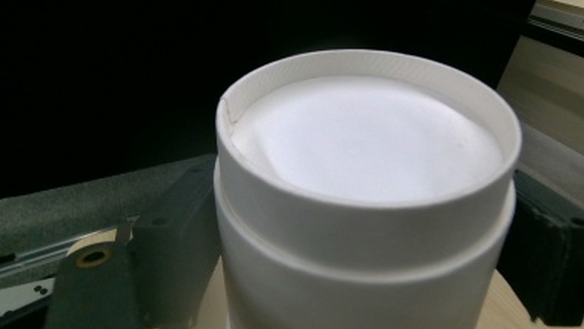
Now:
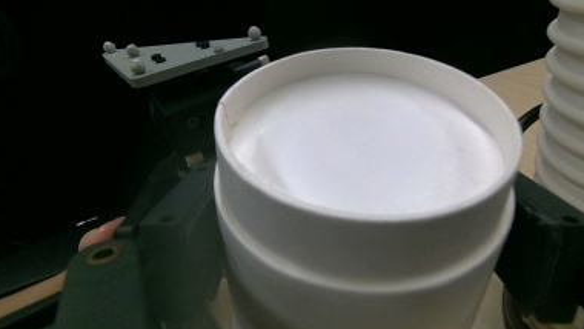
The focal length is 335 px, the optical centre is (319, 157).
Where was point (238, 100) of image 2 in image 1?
moved
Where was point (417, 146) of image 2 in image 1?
moved
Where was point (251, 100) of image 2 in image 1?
moved
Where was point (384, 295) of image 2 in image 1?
moved
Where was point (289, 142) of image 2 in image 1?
moved
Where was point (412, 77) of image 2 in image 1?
moved
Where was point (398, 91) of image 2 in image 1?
moved
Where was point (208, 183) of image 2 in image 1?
on the gripper
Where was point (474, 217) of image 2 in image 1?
on the gripper
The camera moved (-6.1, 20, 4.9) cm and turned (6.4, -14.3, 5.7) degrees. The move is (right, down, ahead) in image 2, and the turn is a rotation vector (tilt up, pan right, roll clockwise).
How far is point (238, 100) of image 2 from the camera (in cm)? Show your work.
Same point in image 1: it moved, so can't triangulate
Depth ~ 7.7 cm
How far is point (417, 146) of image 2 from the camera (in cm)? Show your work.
Same point in image 1: it moved, so can't triangulate
Depth ~ 7.2 cm
